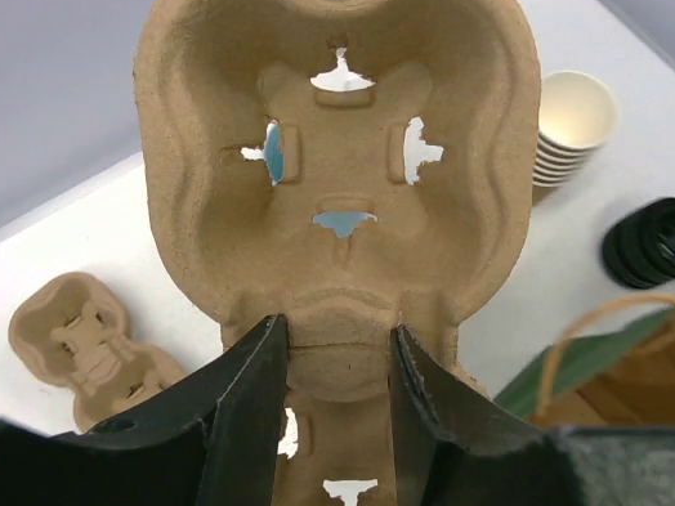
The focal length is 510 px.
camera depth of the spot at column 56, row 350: 53.1 cm
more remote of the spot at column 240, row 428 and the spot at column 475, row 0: the spot at column 475, row 0
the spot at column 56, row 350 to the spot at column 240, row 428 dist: 52.6 cm
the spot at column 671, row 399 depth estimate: 40.6 cm
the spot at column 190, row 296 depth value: 15.3 cm
